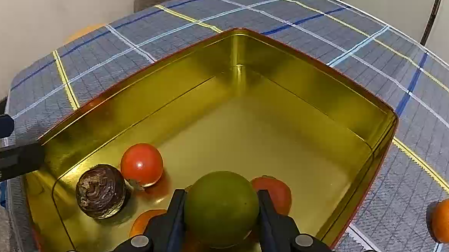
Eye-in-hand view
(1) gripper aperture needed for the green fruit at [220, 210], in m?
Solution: Approx. 0.034 meters.
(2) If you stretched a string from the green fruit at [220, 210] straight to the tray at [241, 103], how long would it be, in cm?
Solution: Approx. 14.1 centimeters.
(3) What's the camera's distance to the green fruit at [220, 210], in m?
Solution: Approx. 0.092 meters.
